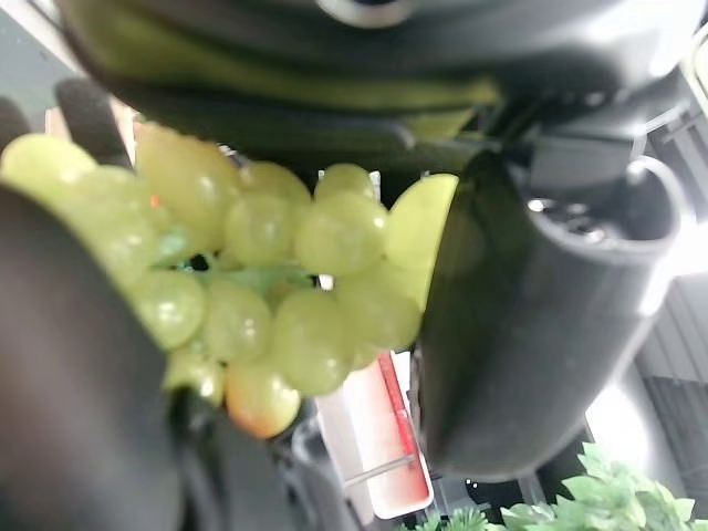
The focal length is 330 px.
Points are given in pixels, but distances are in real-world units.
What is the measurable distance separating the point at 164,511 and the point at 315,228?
0.276ft

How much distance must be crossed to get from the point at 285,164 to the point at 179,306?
50mm

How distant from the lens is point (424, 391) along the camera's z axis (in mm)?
85

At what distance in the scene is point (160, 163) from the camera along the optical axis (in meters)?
0.091

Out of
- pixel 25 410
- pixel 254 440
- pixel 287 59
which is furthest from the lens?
pixel 254 440

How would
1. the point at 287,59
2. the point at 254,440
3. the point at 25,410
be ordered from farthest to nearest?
the point at 254,440 > the point at 25,410 > the point at 287,59

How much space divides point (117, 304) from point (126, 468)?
0.140ft

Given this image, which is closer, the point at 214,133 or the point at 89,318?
the point at 214,133

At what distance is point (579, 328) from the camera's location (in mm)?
60

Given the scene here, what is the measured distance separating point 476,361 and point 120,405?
0.090 metres

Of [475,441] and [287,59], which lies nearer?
[287,59]

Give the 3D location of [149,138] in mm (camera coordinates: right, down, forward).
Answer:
(-59, -37, 91)

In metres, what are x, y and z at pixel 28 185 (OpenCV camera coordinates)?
(-0.101, -0.026, 0.099)

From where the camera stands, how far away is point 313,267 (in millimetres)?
90

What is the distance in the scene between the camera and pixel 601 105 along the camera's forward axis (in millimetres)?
53

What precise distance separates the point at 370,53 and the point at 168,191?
0.071 m

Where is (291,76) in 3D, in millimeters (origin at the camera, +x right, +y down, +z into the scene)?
(-11, -30, 50)

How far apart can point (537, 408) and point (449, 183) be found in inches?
2.35

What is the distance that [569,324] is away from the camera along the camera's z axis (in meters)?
0.060

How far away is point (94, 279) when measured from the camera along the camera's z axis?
0.091 metres

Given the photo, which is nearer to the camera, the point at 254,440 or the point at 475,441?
the point at 475,441

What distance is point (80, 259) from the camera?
90 mm

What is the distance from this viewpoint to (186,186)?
90 millimetres
